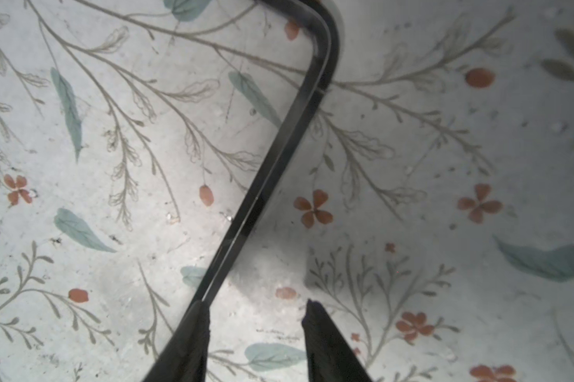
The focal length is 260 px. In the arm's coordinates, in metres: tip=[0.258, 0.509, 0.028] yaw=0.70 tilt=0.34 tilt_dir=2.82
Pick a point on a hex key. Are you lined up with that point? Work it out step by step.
Hex key: at (285, 143)
Going straight down, the gripper lands at: (262, 290)
Gap right in the image: about 0.009 m
Gap up in the image: about 0.058 m
Image right, in the arm's axes = (cos(yaw), sin(yaw)) = (cos(0.70), sin(0.70)) = (0.765, 0.644)
Image up, in the arm's axes = (-sin(yaw), cos(yaw)) = (-0.644, 0.765)
Move = gap right * image right + gap up * image up = 0.009 * (0.765, 0.644) + 0.058 * (-0.644, 0.765) = (-0.030, 0.050) m
Goal = tip + move = (0.258, 0.509) + (-0.030, 0.050) = (0.228, 0.559) m
Length of the move = sqrt((-0.030)^2 + 0.050^2) = 0.058 m
Lined up (within 0.02 m)? 0.058 >= 0.02, so no
